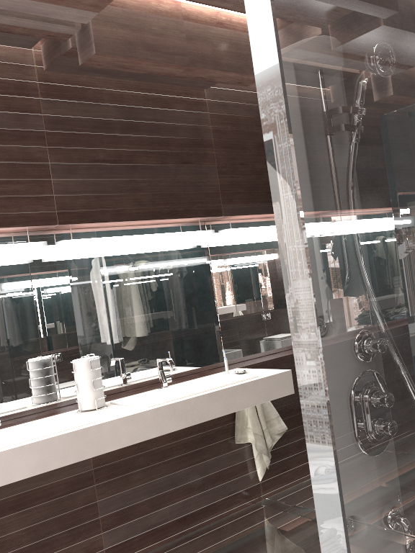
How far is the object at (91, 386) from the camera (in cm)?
311.7
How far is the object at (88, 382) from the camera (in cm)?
310.9
